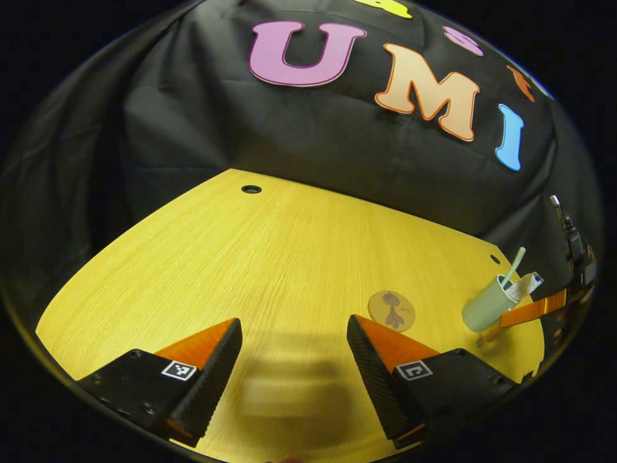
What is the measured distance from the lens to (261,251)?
31.2 centimetres

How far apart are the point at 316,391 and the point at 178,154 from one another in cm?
69.0

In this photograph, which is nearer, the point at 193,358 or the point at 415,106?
the point at 193,358

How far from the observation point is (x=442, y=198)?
0.537 metres

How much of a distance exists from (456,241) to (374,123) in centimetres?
46.8

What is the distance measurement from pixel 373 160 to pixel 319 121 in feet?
0.615

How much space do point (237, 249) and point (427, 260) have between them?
391 mm

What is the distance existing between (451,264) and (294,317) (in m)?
0.413

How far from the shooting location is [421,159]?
1.592 ft

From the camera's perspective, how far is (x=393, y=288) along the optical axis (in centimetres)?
30.4

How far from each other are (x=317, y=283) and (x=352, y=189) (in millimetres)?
392

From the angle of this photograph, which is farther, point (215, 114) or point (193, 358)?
point (215, 114)

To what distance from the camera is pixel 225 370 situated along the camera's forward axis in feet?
0.283

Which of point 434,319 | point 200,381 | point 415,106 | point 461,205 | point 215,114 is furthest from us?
point 461,205

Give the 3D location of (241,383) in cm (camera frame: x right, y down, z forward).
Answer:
(-6.1, 16.2, 13.5)

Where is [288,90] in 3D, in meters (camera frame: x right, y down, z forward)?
(-0.047, -0.426, 0.422)

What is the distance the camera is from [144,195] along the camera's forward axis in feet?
1.684

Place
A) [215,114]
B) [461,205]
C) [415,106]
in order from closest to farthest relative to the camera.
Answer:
[415,106], [215,114], [461,205]

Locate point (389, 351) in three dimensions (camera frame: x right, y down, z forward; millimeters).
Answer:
(46, 75, 90)

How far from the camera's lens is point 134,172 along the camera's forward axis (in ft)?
1.506

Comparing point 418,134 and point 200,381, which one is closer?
point 200,381

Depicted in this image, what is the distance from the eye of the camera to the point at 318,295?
0.262 metres

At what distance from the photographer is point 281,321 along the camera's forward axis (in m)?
0.213
